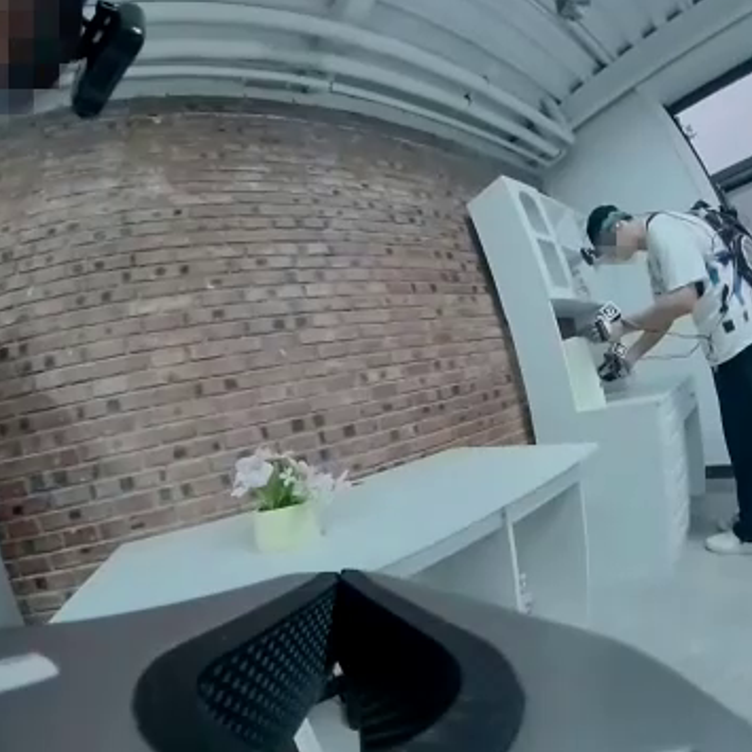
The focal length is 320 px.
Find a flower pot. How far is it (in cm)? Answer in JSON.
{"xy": [278, 530], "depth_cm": 54.1}
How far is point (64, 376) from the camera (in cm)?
77.1
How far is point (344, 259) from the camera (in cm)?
116.6
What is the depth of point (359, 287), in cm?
117.5
